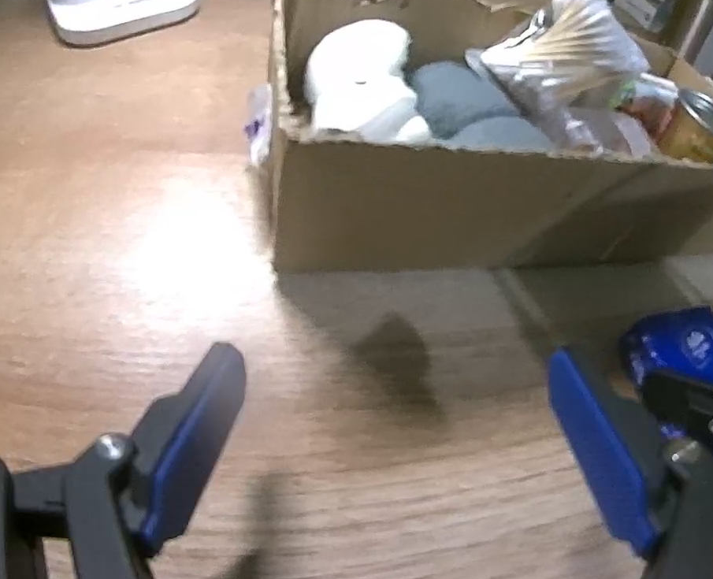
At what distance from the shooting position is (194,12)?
278mm

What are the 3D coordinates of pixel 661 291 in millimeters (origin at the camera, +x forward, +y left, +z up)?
(205, -150, -5)

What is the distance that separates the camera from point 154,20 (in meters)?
0.251

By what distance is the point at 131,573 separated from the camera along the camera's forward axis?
52mm

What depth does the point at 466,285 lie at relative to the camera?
0.619 feet

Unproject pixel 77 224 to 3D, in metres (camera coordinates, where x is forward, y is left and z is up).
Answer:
(0.170, 0.113, 0.022)

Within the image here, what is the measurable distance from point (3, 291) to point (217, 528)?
115 mm

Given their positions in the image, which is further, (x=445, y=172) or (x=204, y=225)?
(x=204, y=225)

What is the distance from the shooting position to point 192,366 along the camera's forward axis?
0.151 metres

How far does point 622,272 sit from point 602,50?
0.110 meters

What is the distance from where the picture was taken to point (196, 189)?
192 millimetres

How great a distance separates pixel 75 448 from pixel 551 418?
0.161 m

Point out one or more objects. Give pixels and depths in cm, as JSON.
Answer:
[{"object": "box", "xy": [507, 207], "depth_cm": 15.4}]

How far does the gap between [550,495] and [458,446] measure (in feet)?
0.124

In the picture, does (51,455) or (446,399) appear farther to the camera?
(446,399)

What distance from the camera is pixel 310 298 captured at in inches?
6.84

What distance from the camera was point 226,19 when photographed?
27.8 cm

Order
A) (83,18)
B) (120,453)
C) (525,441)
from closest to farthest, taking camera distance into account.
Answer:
(120,453), (525,441), (83,18)
